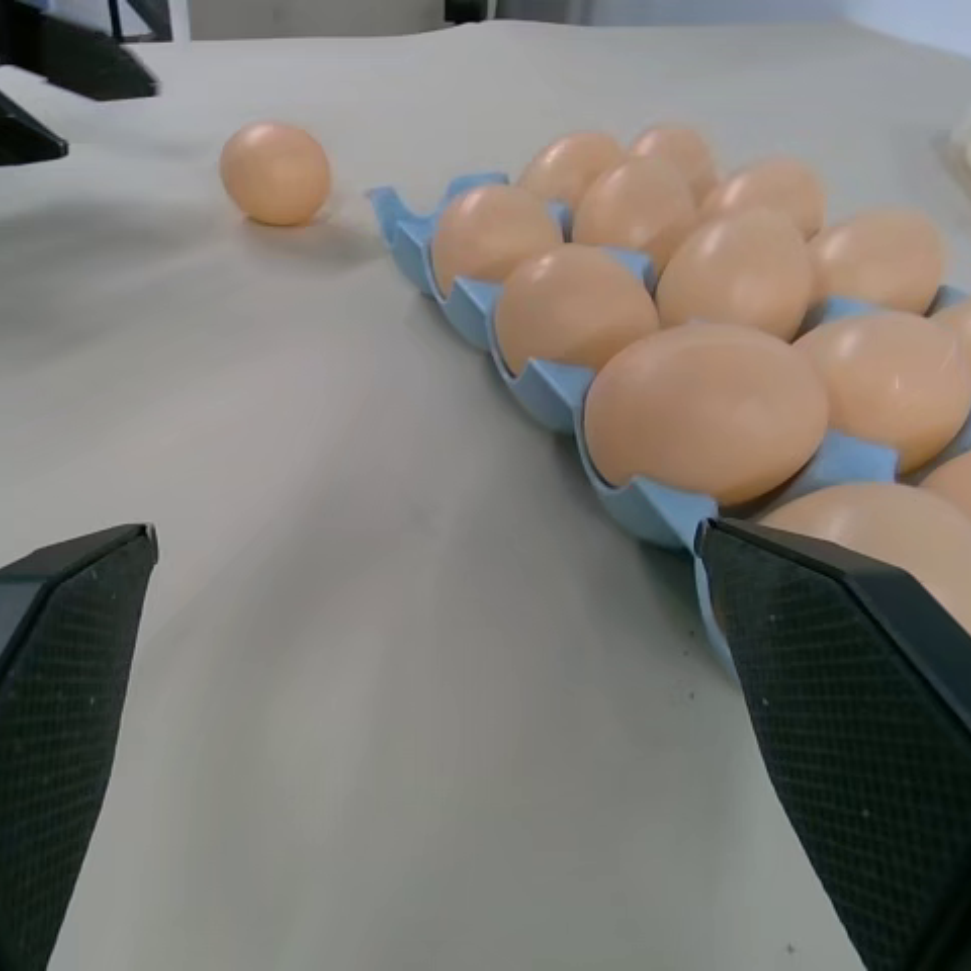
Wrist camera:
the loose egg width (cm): 4.5
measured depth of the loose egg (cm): 32.0
